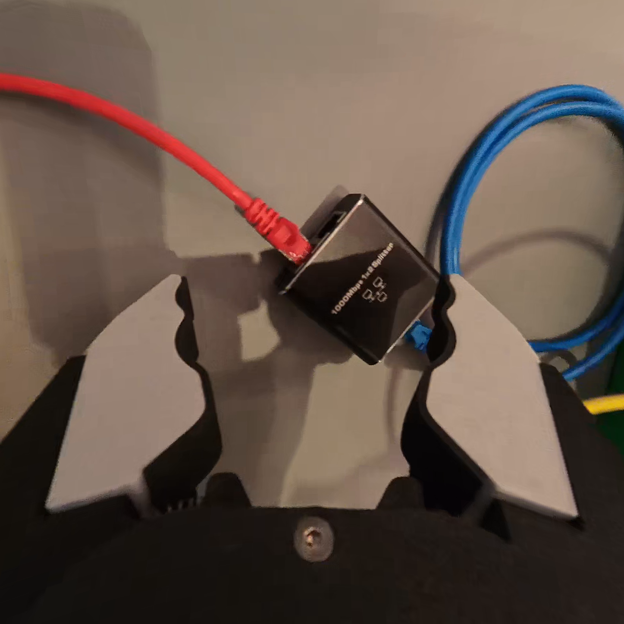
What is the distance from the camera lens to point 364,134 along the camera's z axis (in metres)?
0.146

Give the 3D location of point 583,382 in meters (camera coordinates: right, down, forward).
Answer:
(0.182, 0.047, 0.233)

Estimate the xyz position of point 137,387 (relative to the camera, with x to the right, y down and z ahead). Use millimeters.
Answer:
(-39, 16, 78)

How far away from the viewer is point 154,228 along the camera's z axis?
0.136 metres

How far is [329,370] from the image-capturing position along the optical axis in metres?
0.178

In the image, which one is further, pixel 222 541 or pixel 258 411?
pixel 258 411

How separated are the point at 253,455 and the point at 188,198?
12.7 cm

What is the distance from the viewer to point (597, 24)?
0.159 m

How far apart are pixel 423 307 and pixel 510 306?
7.5 cm

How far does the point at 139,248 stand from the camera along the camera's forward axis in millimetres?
137

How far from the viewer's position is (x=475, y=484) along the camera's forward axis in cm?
6.2

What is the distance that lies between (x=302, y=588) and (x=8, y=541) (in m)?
0.045

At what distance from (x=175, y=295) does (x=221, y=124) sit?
2.80 inches

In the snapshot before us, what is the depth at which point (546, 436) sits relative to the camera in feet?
0.226

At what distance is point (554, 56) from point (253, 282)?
179 mm

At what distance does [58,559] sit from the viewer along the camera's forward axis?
53mm

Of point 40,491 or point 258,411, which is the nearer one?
point 40,491

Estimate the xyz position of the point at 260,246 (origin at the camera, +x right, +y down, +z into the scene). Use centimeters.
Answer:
(-2.2, -2.9, 15.0)

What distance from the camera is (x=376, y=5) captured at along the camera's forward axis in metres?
0.132

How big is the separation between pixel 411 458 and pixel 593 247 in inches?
7.94
